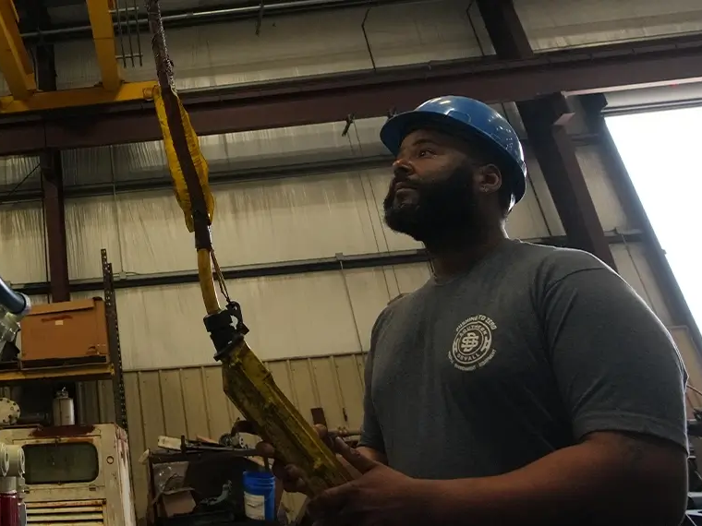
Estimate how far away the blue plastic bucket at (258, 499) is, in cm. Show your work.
Endpoints: (258, 470), (259, 520)
Physical size ~ 27.5 cm
Size in pixels = sqrt((259 - 258)**2 + (520 - 470)**2) = 50 px
Focal length ~ 570 px
Depth = focal length * physical size / size in pixels = 570 * 27.5 / 50 = 313.5 cm
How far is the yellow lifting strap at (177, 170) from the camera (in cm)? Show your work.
Endpoints: (157, 86), (193, 231)
Physical size ~ 30.9 cm
Size in pixels = sqrt((193 - 157)**2 + (231 - 86)**2) = 149 px
Depth = focal length * physical size / size in pixels = 570 * 30.9 / 149 = 118.2 cm
